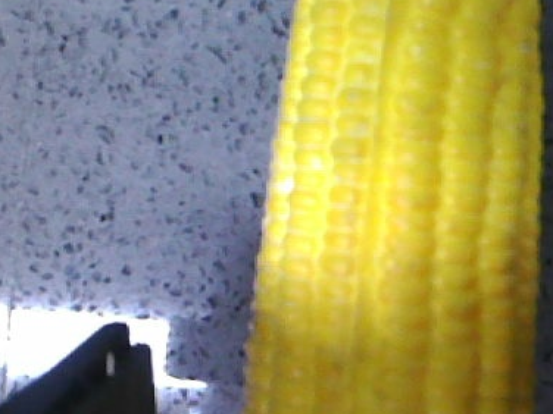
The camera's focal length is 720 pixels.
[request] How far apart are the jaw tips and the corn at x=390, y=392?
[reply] 0.6 centimetres
